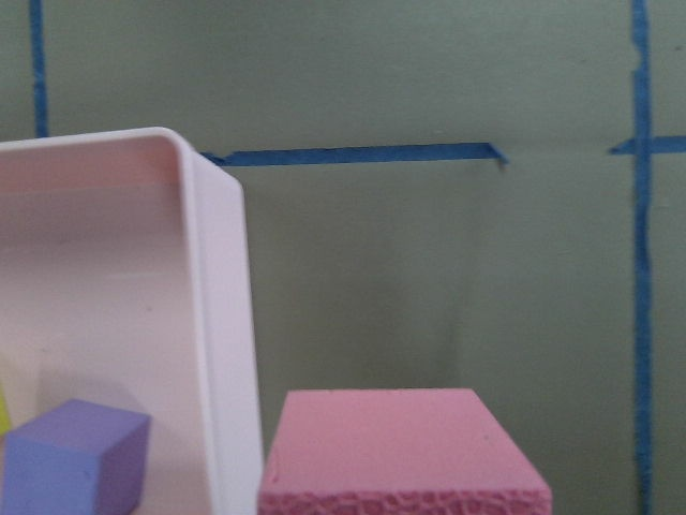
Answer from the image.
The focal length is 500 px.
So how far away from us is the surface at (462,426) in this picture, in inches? ~4.8 in.
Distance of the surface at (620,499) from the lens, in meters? ~0.309 m.
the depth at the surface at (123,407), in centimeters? ~34.6 cm.
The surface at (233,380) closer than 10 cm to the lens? No.
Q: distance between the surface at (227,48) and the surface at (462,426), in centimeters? ~29.6 cm.
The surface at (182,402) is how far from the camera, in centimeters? ~34.0 cm.
